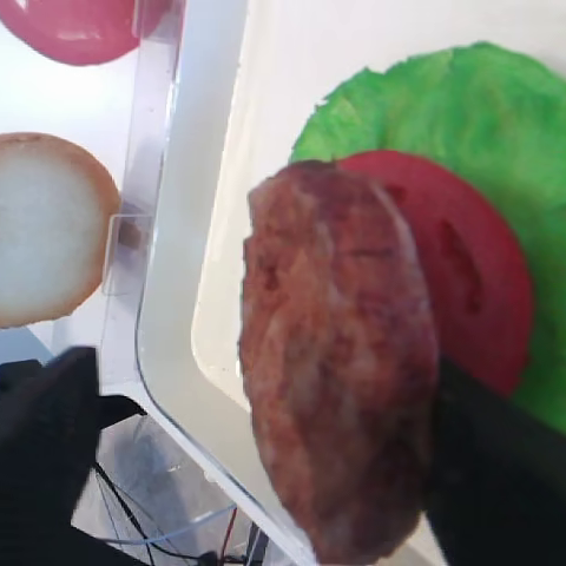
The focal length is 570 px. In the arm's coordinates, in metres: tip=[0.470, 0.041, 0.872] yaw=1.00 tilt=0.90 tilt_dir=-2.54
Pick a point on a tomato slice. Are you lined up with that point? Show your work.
Tomato slice: pixel (476, 289)
Where the gripper would land, going straight down: (448, 336)
Gap right in the image: about 0.025 m
Gap up in the image: about 0.018 m
Image right, in the arm's axes = (cos(yaw), sin(yaw)) = (cos(1.00), sin(1.00)) = (0.540, 0.841)
Image up, in the arm's axes = (-sin(yaw), cos(yaw)) = (-0.841, 0.540)
Move = gap right * image right + gap up * image up = 0.025 * (0.540, 0.841) + 0.018 * (-0.841, 0.540) = (-0.002, 0.031) m
Goal = tip + move = (0.470, 0.041) + (-0.002, 0.031) = (0.468, 0.072) m
Distance to move = sqrt((-0.002)^2 + 0.031^2) = 0.031 m
Lined up (within 0.02 m)? 0.031 >= 0.02, so no
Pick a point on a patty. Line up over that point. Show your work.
Patty: pixel (341, 367)
Where the gripper would land, going straight down: (448, 336)
Gap right in the image: about 0.027 m (measured parallel to the ground, though from here the point appears left of the landing spot)
Gap up in the image: about 0.009 m (measured parallel to the ground, though from here the point appears below the landing spot)
Image right, in the arm's axes = (cos(yaw), sin(yaw)) = (cos(1.00), sin(1.00)) = (0.540, 0.841)
Image up, in the arm's axes = (-sin(yaw), cos(yaw)) = (-0.841, 0.540)
Move = gap right * image right + gap up * image up = 0.027 * (0.540, 0.841) + 0.009 * (-0.841, 0.540) = (0.007, 0.028) m
Goal = tip + move = (0.470, 0.041) + (0.007, 0.028) = (0.477, 0.069) m
Distance to move = sqrt(0.007^2 + 0.028^2) = 0.029 m
Lined up already (within 0.02 m)? 0.029 >= 0.02, so no
